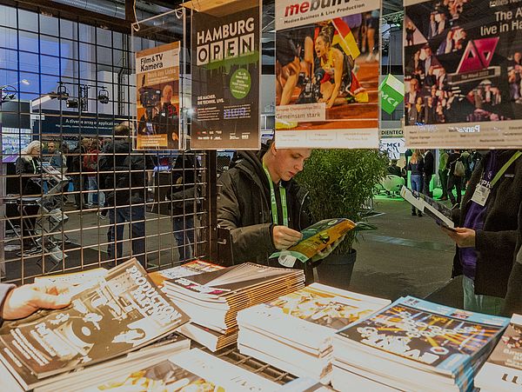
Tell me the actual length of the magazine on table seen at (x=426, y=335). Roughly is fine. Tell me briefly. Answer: Physically, the magazine on table seen at (x=426, y=335) is about 1 ft in length.
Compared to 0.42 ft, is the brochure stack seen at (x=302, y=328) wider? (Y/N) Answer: Y.
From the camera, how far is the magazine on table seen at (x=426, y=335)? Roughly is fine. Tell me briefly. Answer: The magazine on table seen at (x=426, y=335) appears at a camera distance of 4 ft.
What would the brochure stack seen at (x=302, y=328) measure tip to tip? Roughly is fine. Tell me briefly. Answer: Measured end to end, the brochure stack seen at (x=302, y=328) is approximately 1 ft.
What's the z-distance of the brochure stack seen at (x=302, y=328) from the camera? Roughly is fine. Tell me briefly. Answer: The brochure stack seen at (x=302, y=328) lies at roughly 5 ft from the camera.
